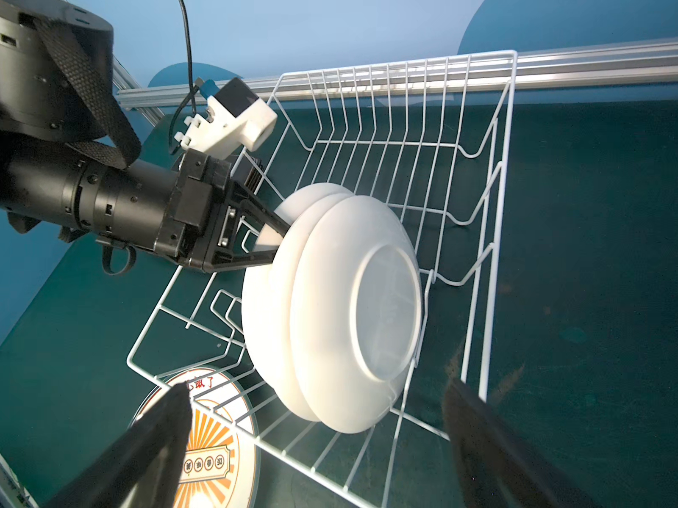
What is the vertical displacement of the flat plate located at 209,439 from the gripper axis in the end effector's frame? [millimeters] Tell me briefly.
276 mm down.
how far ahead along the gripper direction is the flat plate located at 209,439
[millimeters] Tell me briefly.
I'd say 147 mm.
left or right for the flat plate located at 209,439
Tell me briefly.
left
